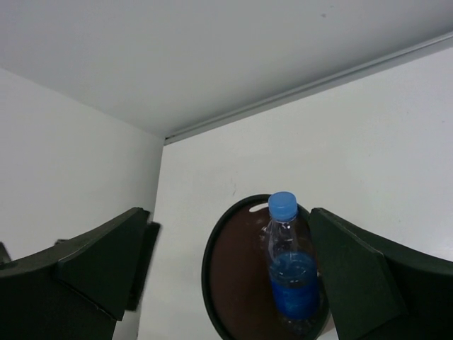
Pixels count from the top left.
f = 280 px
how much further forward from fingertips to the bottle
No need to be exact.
approximately 7 centimeters
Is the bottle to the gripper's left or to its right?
right
